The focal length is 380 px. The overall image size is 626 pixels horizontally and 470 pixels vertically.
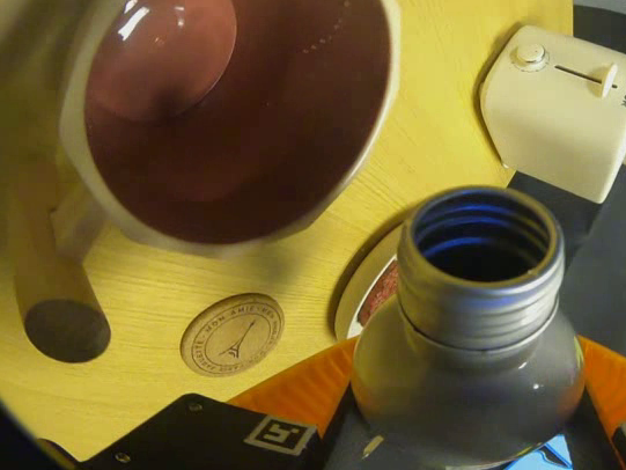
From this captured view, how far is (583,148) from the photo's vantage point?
259 mm

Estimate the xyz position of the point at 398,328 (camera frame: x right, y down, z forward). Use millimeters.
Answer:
(20, 27, 92)

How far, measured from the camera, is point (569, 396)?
78 millimetres

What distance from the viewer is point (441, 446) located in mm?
85

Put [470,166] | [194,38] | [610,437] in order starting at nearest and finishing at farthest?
1. [610,437]
2. [194,38]
3. [470,166]

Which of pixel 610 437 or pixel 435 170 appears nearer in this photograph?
pixel 610 437

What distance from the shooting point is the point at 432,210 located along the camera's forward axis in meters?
0.08

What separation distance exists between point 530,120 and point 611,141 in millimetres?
80

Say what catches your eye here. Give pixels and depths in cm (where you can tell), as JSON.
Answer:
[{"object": "dark-ended wooden handle", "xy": [52, 301]}, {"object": "white plate", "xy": [373, 292], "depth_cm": 31.5}, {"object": "bottle", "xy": [469, 359], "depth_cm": 7.4}, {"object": "cup", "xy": [232, 87], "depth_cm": 14.9}]

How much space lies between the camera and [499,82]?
29.2cm

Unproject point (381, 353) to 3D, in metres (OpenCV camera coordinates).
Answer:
(0.016, 0.036, 0.097)

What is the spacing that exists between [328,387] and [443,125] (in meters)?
0.28

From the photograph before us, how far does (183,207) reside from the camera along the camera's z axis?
10.5cm

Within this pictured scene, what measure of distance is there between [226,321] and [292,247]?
2.94 inches

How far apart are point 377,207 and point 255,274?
0.12 metres

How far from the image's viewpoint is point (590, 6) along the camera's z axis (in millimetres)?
597

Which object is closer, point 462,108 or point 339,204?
point 339,204

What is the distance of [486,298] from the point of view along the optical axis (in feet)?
0.20
